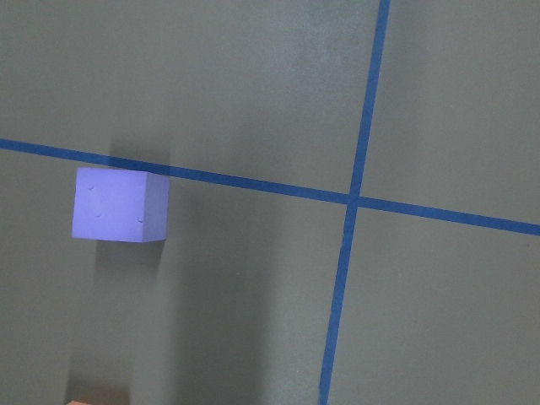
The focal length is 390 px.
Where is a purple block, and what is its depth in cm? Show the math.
Position in the image: (121, 204)
Endpoints: (74, 202), (167, 208)
Apparent size = √((167 - 74)² + (208 - 202)²) = 93 px
Actual size ≈ 7.9 cm
Depth = focal length × actual size / apparent size = 390 × 7.9 / 93 = 33.1 cm
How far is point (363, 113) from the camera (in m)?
0.37
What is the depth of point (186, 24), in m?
0.39
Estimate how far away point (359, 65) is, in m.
0.37
